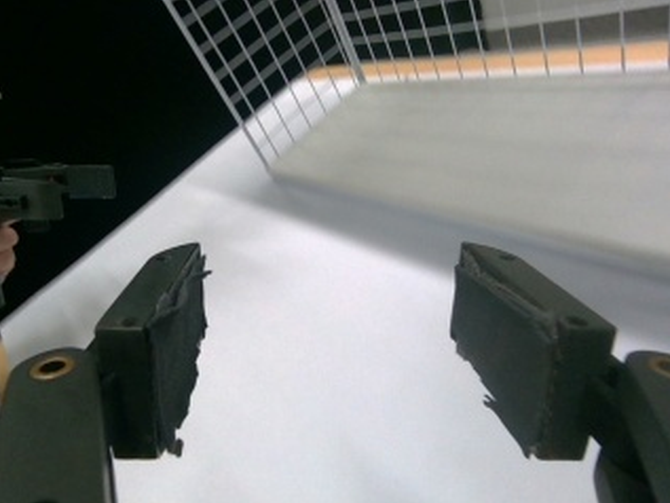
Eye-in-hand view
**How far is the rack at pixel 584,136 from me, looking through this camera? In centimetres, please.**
Roughly 29.9 cm.

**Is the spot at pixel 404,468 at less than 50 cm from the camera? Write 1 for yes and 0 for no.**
1

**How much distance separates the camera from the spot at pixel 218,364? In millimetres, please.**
Roughly 313 mm.

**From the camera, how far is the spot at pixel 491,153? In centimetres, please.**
Roughly 32.6 cm.

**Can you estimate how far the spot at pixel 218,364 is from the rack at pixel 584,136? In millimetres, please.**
Roughly 279 mm.

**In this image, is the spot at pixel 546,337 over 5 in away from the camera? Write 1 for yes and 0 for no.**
0

